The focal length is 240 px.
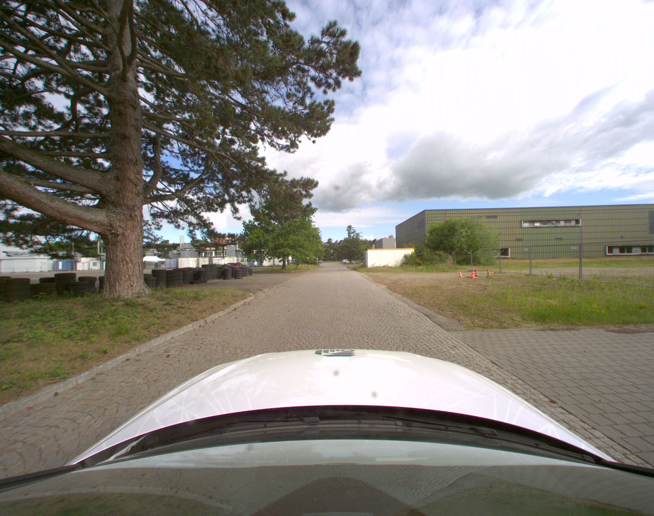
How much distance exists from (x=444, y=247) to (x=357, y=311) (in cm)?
2826

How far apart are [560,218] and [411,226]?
26264mm

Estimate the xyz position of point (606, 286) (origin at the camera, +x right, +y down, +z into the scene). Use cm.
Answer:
(1143, 121, 1017)

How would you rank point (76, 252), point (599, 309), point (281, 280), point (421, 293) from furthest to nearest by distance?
point (281, 280)
point (76, 252)
point (421, 293)
point (599, 309)

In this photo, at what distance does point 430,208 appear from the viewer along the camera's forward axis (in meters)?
46.1

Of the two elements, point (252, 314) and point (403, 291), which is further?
point (403, 291)

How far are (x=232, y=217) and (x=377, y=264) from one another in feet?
77.4

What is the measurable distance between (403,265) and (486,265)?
8.81 m

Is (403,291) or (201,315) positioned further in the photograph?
(403,291)

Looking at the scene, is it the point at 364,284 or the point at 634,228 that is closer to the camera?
the point at 364,284

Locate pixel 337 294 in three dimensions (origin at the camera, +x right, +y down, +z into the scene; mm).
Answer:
(273, 1610, 10383)

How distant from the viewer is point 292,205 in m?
13.0

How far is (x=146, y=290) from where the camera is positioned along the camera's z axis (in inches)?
308

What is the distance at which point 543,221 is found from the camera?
151ft

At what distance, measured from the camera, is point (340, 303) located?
841 centimetres

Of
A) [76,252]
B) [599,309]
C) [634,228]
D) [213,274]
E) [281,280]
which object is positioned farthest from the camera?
[634,228]

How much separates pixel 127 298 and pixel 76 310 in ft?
3.51

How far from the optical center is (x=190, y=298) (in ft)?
26.6

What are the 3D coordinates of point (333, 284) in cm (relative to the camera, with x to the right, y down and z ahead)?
(11, 168, 1502)

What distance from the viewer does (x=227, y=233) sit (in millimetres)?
14848

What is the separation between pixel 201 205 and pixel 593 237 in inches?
2535

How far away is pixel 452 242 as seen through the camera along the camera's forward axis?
100.0 ft

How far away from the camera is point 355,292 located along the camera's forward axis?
10.9m
